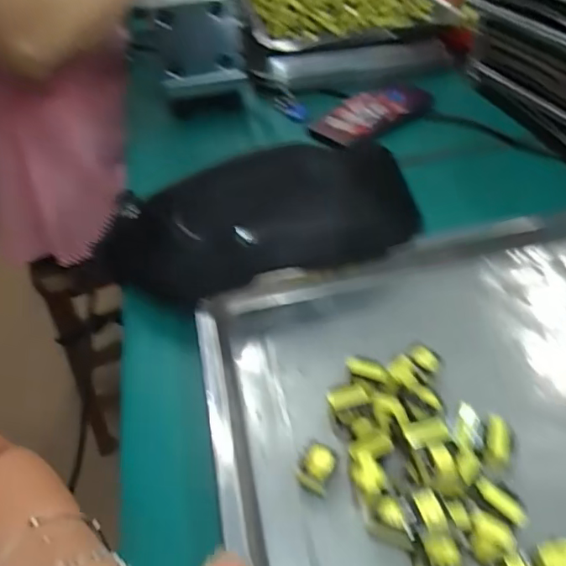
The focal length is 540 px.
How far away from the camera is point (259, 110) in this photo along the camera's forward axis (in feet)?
2.34

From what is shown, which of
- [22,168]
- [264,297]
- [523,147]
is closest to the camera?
[264,297]

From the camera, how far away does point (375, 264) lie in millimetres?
442

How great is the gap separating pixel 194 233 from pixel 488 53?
1.566ft

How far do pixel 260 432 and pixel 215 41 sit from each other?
0.57 meters

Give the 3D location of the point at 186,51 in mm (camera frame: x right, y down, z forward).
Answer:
(-136, -325, 755)

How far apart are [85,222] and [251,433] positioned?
0.57m

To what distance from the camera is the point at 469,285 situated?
43.2 cm

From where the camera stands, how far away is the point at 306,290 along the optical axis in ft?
1.44

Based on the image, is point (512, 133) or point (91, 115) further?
point (91, 115)

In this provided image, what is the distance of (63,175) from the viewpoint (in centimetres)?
80.2

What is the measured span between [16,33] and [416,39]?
1.744ft

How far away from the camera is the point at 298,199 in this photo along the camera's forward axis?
44.5cm

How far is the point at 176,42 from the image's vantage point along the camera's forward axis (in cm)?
72.6

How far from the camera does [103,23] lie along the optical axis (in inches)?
32.61

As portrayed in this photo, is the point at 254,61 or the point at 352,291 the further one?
the point at 254,61

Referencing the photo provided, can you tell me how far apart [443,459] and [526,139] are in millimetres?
443

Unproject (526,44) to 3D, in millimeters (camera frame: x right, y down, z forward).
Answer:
(272, -266, 601)

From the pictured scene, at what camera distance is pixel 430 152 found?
606 millimetres

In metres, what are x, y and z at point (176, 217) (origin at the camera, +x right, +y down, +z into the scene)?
(-0.087, -0.053, 0.439)

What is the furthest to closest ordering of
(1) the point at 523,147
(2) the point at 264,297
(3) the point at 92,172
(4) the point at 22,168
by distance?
1. (4) the point at 22,168
2. (3) the point at 92,172
3. (1) the point at 523,147
4. (2) the point at 264,297

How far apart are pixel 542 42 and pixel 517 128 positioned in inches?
3.58

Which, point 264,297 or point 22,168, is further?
point 22,168
